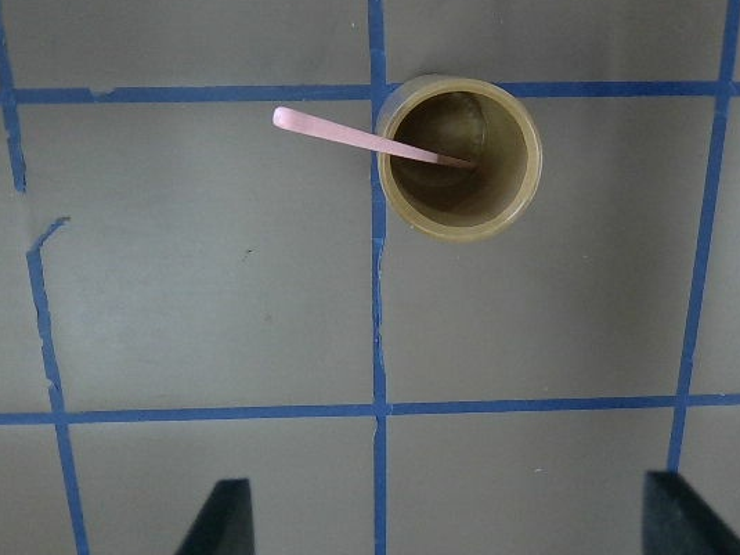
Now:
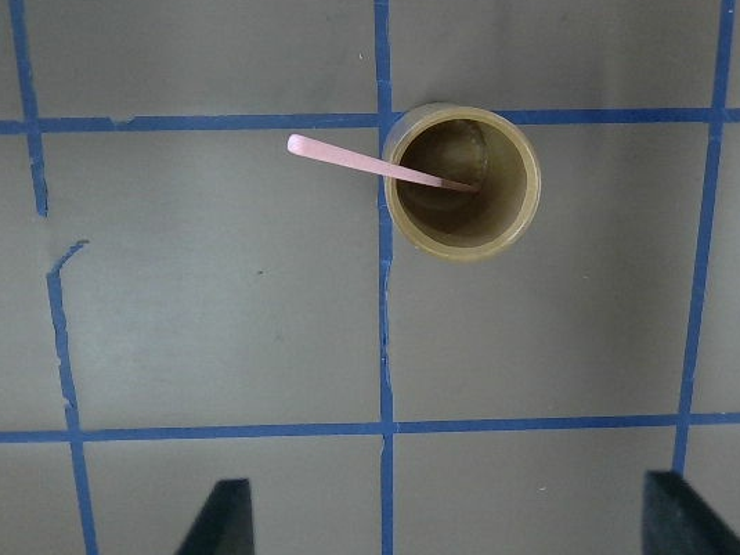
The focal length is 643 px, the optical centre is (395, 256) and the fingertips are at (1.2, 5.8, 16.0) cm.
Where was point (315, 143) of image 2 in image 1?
[304, 117]
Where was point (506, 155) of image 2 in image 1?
[506, 130]
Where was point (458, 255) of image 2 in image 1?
[455, 234]
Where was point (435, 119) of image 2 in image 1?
[431, 91]
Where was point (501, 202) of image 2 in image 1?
[500, 179]
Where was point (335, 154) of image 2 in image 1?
[324, 128]
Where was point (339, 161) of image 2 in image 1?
[329, 135]
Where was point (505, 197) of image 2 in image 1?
[504, 173]
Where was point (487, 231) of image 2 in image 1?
[485, 210]
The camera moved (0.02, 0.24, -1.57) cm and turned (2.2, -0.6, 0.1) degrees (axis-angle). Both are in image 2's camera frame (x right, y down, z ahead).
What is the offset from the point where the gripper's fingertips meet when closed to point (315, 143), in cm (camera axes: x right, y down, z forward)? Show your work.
In image 1: (304, 117)
Lens distortion: small
Without the rotation = (304, 117) rotated by (-2.2, 0.6, -0.1) degrees = (311, 143)
Disparity in x = 311 - 315 = -4 px, too small to triangulate
Estimated depth ≈ 25.2 cm
Right of the camera = (x - centre x) × depth / focal length = (315 - 395) × 25.2 / 643 = -3.1 cm
Down from the camera = (y - centre y) × depth / focal length = (143 - 256) × 25.2 / 643 = -4.4 cm
From the fingertips = (right, down, depth) - fingertips = (-3.1, -4.4, 25.2) - (1.2, 5.8, 16.0) = (-4.3, -10.2, 9.2) cm
Between the fingers? no
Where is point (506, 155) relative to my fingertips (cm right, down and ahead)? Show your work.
In image 1: (506, 130)
Lens distortion: small
Without the rotation = (506, 130) rotated by (-2.2, 0.6, -0.1) degrees = (512, 155)
Disparity in x = 512 - 506 = 6 px, too small to triangulate
Estimated depth ≈ 38.2 cm
Right of the camera = (x - centre x) × depth / focal length = (506 - 395) × 38.2 / 643 = 6.6 cm
Down from the camera = (y - centre y) × depth / focal length = (155 - 256) × 38.2 / 643 = -6.0 cm
From the fingertips = (right, down, depth) - fingertips = (6.6, -6.0, 38.2) - (1.2, 5.8, 16.0) = (5.4, -11.8, 22.2) cm
Between the fingers? no
